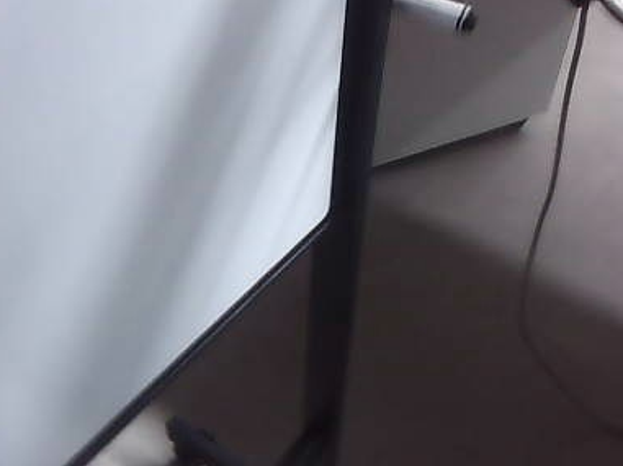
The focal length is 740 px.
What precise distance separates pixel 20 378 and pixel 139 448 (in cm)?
90.4

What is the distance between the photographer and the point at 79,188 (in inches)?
13.68

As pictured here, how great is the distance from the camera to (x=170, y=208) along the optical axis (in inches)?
16.48

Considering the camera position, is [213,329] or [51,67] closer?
[51,67]

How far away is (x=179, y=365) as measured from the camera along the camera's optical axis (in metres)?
0.502

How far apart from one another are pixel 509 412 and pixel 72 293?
1061mm

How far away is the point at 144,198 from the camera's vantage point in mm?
394

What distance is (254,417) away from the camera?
1.247m

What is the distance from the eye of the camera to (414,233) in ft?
5.322

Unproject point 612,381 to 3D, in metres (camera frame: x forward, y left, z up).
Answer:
(1.351, -0.526, -0.262)

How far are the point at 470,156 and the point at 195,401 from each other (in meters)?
0.936

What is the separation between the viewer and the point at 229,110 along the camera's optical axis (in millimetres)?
428

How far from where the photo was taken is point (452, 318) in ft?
4.753

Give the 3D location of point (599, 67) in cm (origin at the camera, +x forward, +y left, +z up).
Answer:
(214.7, -80.0, 46.1)

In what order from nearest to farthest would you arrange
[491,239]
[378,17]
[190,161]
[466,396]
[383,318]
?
[190,161] < [378,17] < [466,396] < [383,318] < [491,239]

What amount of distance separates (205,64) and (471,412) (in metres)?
1.035

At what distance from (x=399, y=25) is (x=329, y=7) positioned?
41.64 inches

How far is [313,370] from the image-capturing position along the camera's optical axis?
80.6cm

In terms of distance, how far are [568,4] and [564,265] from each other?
1.878 ft

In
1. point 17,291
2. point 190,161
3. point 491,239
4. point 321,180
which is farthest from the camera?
point 491,239

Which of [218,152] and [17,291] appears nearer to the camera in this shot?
[17,291]

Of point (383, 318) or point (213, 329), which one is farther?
point (383, 318)

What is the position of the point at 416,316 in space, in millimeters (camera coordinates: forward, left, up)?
(1446, -200, -161)
